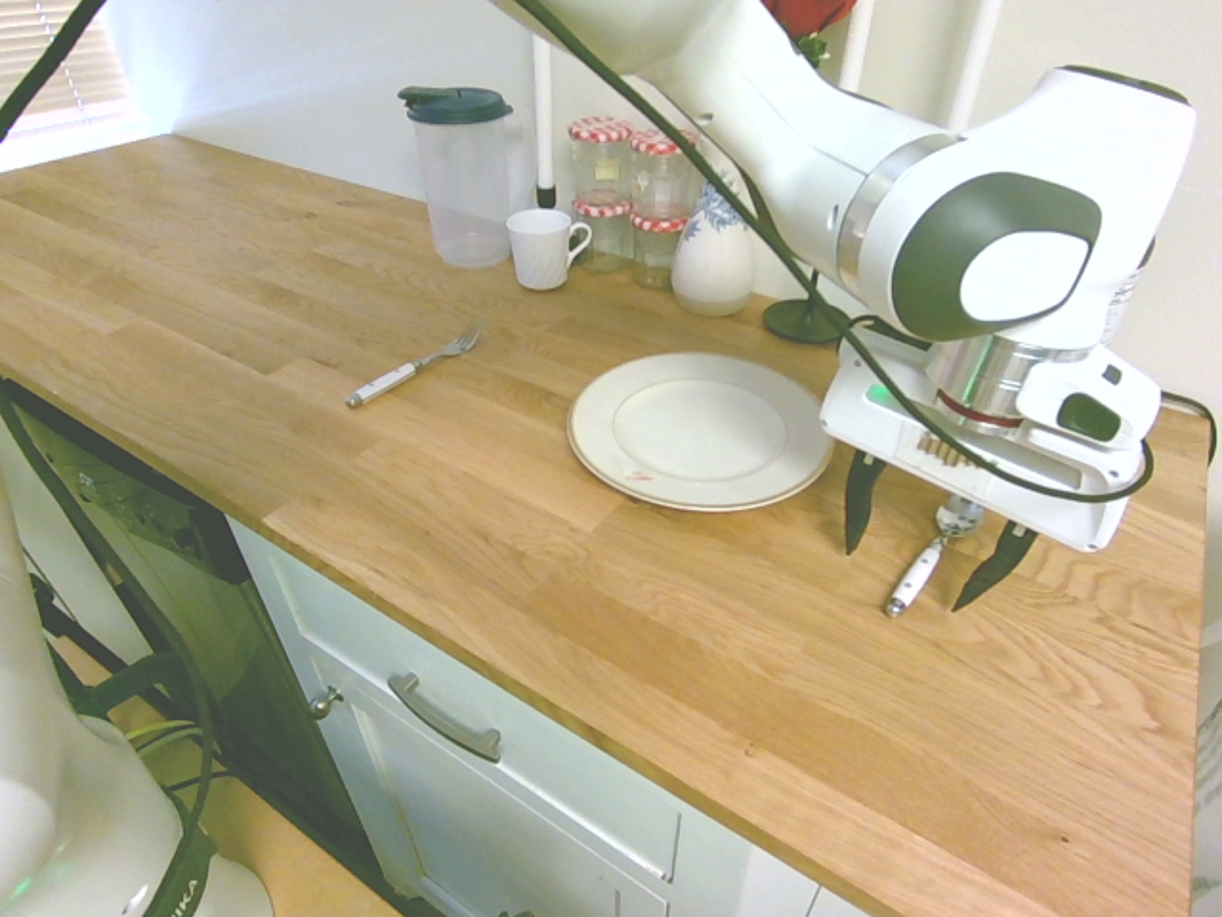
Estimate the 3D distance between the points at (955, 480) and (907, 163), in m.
0.226
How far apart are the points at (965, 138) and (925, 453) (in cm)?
21.4
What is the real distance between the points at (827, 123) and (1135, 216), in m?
0.159
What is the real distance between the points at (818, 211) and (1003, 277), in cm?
10.1
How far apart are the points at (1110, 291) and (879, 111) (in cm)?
15.5
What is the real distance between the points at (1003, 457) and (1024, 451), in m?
0.013
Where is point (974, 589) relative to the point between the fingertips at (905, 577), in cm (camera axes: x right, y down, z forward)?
3.0, 0.1, -4.7
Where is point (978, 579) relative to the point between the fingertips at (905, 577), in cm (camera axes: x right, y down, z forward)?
3.0, -0.7, -5.2
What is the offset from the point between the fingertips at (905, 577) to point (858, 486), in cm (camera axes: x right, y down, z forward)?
-4.2, -7.1, -1.7
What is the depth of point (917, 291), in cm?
35.5
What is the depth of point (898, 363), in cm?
49.5
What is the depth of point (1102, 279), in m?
0.391
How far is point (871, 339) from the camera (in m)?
0.515
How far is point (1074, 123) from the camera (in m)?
0.351
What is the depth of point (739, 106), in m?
0.387
